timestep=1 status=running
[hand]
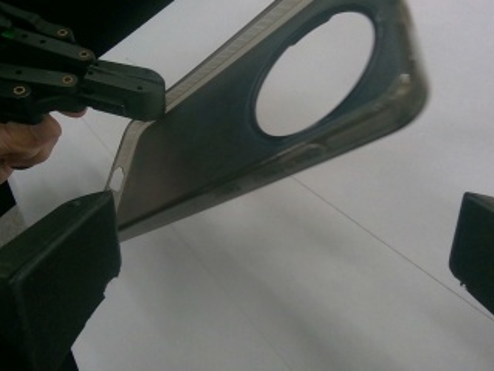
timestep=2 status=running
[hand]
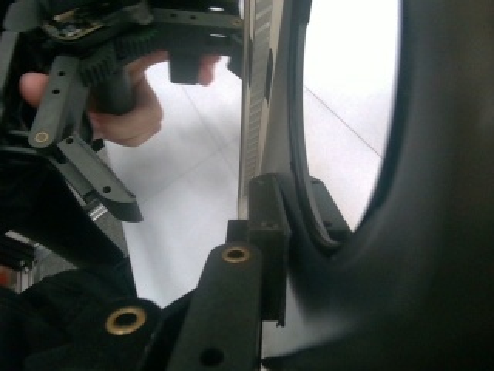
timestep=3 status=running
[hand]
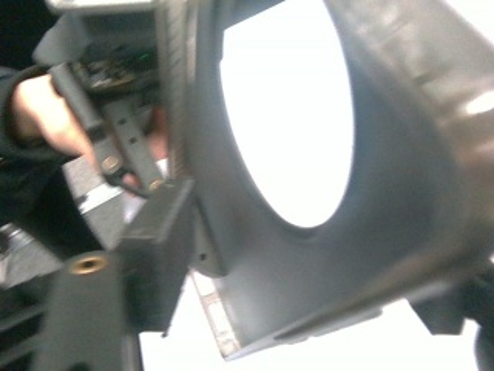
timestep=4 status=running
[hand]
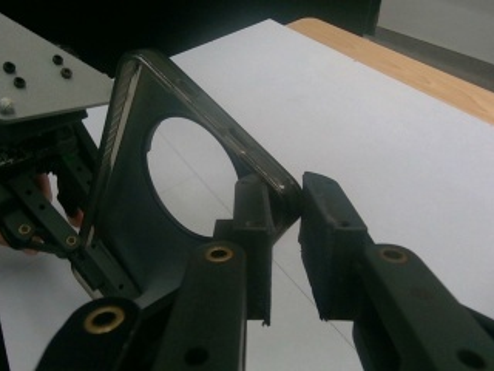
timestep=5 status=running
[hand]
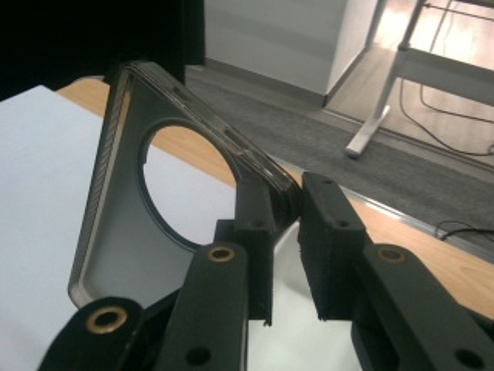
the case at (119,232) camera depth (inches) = 7
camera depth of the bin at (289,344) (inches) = 12
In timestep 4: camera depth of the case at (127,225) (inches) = 7
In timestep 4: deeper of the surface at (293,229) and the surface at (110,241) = surface at (293,229)
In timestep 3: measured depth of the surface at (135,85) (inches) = 6
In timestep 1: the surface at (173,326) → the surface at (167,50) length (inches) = 13
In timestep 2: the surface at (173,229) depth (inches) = 11
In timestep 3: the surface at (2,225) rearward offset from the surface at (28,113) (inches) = 4
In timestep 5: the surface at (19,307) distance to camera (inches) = 13
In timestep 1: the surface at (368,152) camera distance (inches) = 10
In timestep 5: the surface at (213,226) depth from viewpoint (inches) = 16
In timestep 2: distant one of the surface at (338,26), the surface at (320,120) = surface at (338,26)
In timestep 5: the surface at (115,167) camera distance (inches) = 6
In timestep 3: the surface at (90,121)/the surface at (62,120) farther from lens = surface at (62,120)
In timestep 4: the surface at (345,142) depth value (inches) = 15
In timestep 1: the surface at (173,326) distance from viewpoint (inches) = 9
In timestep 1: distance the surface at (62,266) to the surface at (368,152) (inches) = 9
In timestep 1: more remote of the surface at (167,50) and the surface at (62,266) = surface at (167,50)
